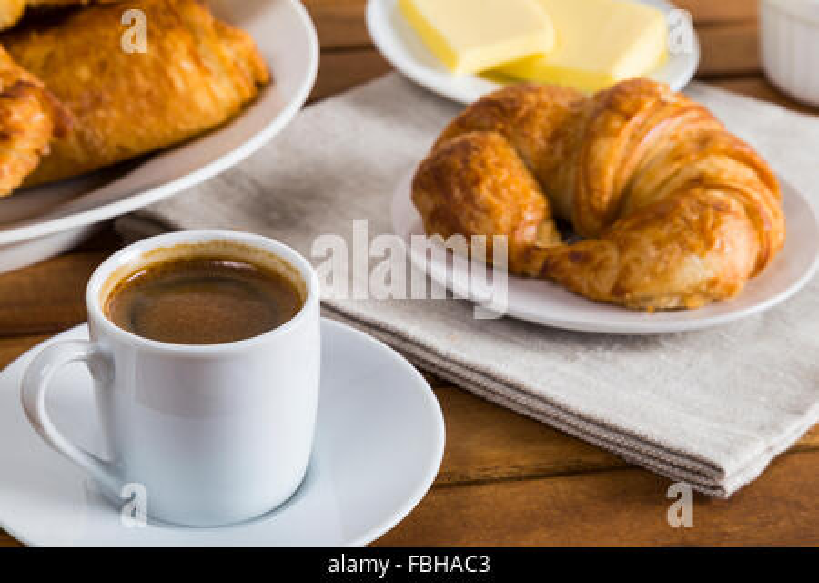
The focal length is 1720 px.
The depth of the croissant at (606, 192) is 61.2 centimetres.
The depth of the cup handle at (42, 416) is 46.1 centimetres.
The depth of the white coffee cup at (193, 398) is 45.8 centimetres.
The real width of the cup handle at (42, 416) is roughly 2.4 centimetres.
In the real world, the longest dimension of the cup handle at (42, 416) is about 4.2 centimetres.
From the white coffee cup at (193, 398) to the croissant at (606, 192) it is 21.0 centimetres.
